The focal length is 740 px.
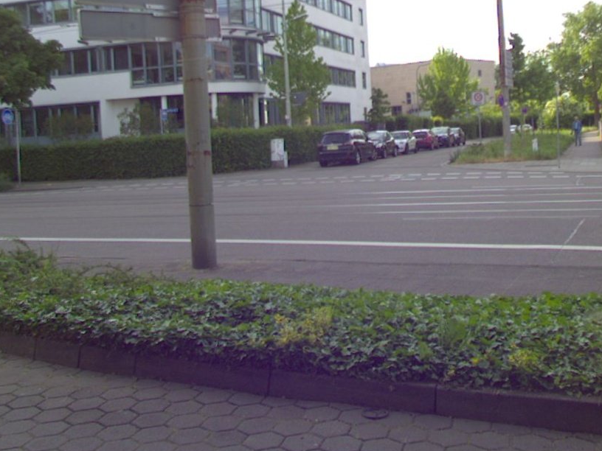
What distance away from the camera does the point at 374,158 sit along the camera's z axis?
121ft

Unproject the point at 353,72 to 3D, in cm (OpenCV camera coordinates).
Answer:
(504, -1416, 6886)

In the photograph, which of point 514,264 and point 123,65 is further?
point 123,65

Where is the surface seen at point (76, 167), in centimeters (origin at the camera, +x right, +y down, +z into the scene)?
(-1018, -261, 3418)

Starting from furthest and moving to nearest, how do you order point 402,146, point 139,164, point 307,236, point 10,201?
point 402,146, point 139,164, point 10,201, point 307,236

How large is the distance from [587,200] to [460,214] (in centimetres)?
305

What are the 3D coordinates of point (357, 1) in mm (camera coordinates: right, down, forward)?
(5514, -21408, 70352)

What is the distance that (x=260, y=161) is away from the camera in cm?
3375

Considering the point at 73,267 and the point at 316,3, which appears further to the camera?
the point at 316,3

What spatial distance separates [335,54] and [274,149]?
32.1 metres

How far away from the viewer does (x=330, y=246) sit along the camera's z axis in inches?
450

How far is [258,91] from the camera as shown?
4295 cm

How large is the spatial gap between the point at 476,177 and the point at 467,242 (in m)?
13.8

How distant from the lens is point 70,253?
12.9 m

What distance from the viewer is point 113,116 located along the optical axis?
43.7 m

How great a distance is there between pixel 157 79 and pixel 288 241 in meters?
34.9

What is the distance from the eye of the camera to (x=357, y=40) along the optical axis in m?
70.2

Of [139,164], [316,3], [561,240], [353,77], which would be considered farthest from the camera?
[353,77]

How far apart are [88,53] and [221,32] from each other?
35.8 meters

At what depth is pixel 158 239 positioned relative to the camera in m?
13.7

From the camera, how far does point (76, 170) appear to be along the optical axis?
3424 cm

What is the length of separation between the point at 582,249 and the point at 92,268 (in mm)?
6727

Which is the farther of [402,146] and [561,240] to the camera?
[402,146]
